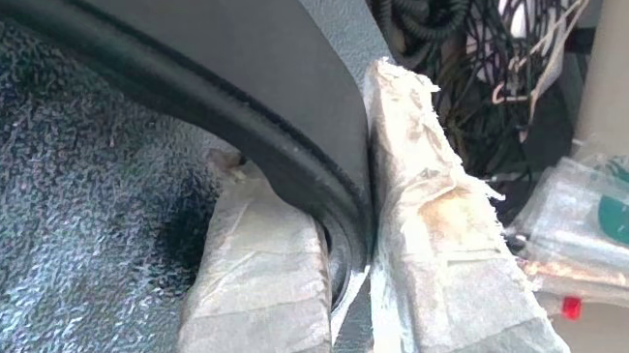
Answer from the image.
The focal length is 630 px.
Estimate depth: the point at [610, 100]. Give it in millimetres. About 1093 mm.
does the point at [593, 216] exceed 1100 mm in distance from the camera no
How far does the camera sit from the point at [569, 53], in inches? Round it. It's 47 in away.
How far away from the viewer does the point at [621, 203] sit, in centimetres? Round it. The point at [621, 203] sits about 87 cm away.
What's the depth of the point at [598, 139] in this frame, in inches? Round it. It's roughly 42 in from the lens.
